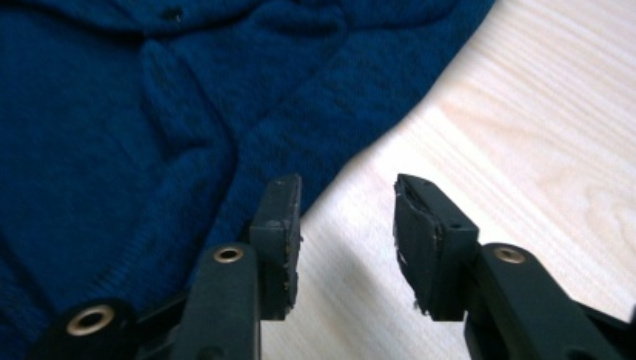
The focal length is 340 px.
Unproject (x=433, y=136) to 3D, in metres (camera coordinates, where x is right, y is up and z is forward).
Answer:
(0.055, 0.021, 0.161)

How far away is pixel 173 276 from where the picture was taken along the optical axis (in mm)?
110

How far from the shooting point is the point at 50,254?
0.12 metres

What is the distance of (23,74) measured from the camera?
6.28 inches

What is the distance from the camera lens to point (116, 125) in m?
0.15

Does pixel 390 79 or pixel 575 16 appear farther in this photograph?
pixel 575 16

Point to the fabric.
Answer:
(147,111)

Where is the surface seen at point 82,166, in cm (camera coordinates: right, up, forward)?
(-9.8, 0.5, 13.8)

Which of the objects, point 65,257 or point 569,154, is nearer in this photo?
point 65,257

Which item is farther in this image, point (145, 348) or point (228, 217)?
point (228, 217)

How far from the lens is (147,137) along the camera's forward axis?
0.15m

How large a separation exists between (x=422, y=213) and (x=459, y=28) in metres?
0.15

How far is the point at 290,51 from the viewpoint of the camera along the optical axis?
0.17 metres

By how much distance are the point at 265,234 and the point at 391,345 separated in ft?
0.24

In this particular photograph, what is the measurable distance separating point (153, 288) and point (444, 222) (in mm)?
80

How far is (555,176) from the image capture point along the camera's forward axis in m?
0.15

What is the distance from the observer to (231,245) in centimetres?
7.2

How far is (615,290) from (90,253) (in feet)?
0.66
